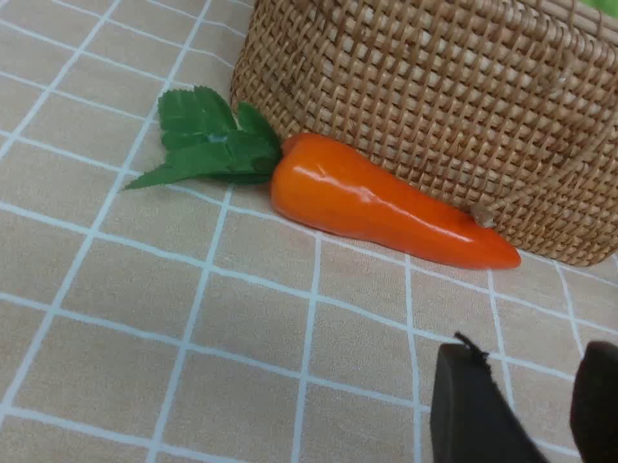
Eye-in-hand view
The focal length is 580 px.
### I'd like the distance from the camera to the table at pixel (80, 290).
22.1 centimeters

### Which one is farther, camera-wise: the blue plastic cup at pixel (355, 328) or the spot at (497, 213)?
not in frame

### From the spot at (412, 90), how far is the spot at (190, 69)?
15.2 centimeters

### Tell me the distance from the camera to the spot at (375, 181).
27.8 centimeters

